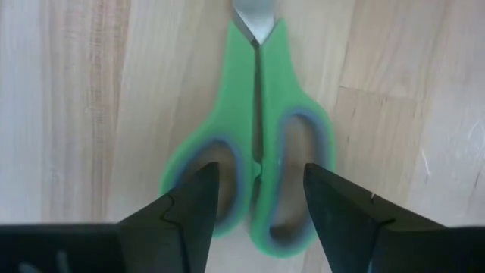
Aligning the claw with the green-handled scissors in the tool frame takes 1.7cm left and 2.4cm up.
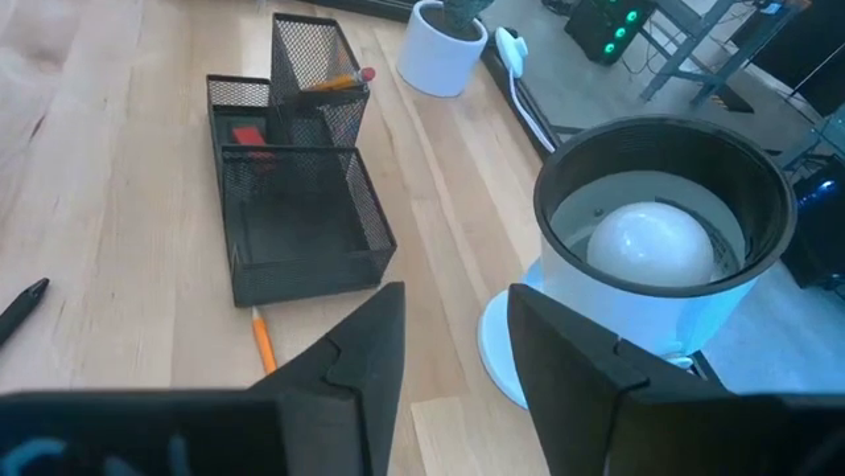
Aligning the claw with the pencil located at column 259, row 325 in the tool frame takes 11.6cm left and 9.6cm down.
